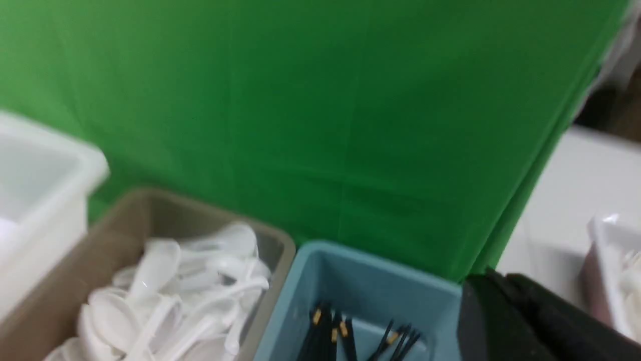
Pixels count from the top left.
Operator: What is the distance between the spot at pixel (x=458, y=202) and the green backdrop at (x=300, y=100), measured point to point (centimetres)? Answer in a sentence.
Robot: The actual distance between the spot at pixel (x=458, y=202) and the green backdrop at (x=300, y=100) is close to 20.1 cm.
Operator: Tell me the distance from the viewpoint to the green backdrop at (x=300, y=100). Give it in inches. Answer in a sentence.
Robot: The camera is separated from the green backdrop at (x=300, y=100) by 18.1 in.
